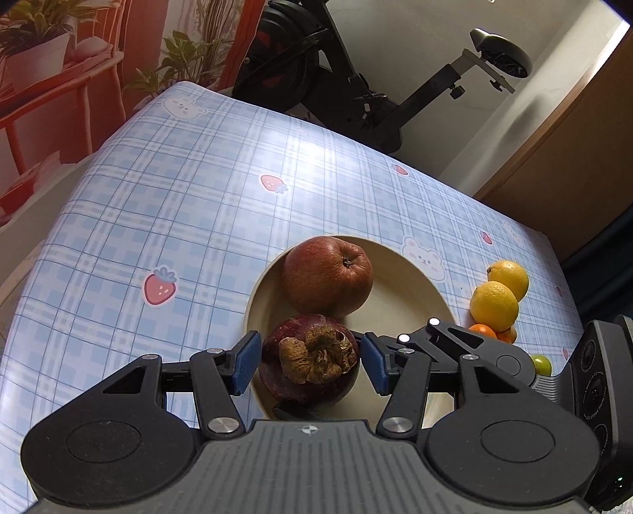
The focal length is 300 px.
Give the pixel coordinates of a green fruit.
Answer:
(542,364)

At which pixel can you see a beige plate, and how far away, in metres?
[404, 293], 0.267 metres

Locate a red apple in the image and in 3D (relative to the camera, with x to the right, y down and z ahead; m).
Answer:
[328,277], at (0.009, 0.006, 0.184)

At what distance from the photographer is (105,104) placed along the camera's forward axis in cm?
46.6

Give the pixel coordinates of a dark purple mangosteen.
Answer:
(309, 364)

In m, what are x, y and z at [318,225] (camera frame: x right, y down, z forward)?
(0.004, -0.041, 0.286)

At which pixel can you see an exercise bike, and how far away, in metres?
[356,99], 0.741 metres

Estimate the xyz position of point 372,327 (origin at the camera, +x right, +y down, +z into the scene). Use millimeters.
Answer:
(49, 50, 242)

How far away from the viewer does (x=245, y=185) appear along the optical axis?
0.907ft

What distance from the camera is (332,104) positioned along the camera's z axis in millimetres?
958

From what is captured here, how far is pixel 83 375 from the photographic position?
139mm

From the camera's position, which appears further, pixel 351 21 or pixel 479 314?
pixel 351 21

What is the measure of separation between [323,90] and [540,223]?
0.832 meters

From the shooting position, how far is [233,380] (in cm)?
9.5

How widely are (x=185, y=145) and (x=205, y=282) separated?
16.3 cm

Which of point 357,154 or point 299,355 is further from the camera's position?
point 357,154

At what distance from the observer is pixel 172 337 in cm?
17.9

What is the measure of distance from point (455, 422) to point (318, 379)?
7.7 centimetres

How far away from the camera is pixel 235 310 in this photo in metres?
0.208

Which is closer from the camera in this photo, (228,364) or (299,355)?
(228,364)

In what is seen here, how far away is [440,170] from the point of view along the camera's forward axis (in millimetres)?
1212

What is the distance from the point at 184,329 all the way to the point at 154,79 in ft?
2.330
